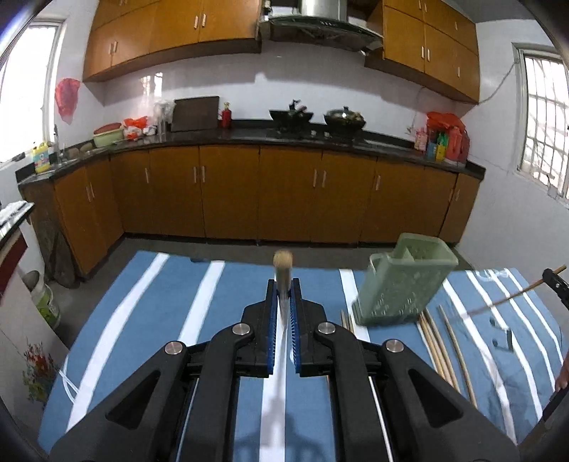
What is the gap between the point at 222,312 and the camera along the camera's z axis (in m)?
0.33

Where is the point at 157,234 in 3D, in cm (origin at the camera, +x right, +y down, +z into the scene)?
(-99.9, 2.9, 153.0)

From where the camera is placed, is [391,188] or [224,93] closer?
[391,188]

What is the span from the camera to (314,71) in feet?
4.76

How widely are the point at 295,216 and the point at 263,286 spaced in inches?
44.04

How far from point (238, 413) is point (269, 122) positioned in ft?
5.98

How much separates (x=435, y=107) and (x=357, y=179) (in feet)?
4.51

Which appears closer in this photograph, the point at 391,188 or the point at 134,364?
the point at 134,364

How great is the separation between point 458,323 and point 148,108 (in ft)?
7.79

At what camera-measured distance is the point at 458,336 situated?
0.28 metres

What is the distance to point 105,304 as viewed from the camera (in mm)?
283

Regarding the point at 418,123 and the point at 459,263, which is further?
the point at 418,123

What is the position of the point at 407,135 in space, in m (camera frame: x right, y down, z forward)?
(1.169, -0.907, 1.705)

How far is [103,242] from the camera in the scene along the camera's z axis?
3.931 feet

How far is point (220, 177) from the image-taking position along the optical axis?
4.305 ft

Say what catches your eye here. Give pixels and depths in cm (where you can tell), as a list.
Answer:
- wooden chopstick [282,261]
- pale green perforated utensil holder [402,286]: 27.0 cm
- bucket [44,302]

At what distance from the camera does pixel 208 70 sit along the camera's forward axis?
1398mm

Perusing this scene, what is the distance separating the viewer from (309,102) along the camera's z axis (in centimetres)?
158.3
